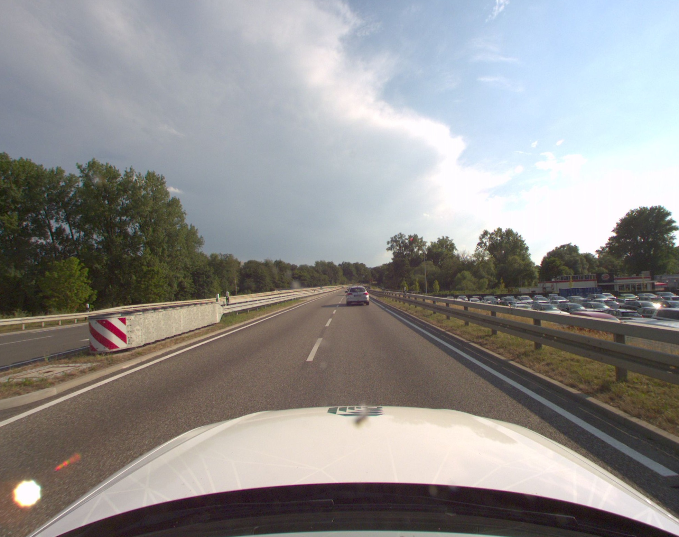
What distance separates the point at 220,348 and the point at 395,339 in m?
4.83

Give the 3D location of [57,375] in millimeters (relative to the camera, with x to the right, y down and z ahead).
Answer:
(-4699, 1777, 5738)

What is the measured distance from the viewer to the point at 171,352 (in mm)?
8243

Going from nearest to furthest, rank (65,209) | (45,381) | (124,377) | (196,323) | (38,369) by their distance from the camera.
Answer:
(45,381) < (124,377) < (38,369) < (196,323) < (65,209)

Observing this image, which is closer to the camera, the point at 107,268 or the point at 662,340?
the point at 662,340

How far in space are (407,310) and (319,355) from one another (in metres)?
12.9

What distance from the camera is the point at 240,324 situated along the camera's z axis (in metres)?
14.1

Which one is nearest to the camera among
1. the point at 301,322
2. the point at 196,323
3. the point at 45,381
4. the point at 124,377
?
the point at 45,381

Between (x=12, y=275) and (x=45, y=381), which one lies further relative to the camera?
(x=12, y=275)

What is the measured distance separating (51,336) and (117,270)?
7492cm

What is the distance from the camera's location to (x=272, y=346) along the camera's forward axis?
345 inches

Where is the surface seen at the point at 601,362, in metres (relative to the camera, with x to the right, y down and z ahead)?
(3.50, 1.24, 4.30)

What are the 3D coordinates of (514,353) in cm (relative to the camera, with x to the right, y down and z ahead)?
(356, 169, 660)

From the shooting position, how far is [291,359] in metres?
7.18

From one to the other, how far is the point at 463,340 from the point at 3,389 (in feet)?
29.2

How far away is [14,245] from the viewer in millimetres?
76007

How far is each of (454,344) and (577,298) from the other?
187 ft

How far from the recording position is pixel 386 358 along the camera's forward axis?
701 cm

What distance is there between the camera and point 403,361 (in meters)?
6.68

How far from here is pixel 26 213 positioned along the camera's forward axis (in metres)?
76.5

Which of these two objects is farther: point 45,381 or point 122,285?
point 122,285

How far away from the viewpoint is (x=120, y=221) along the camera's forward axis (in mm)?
80508

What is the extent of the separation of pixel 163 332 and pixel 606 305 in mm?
45126
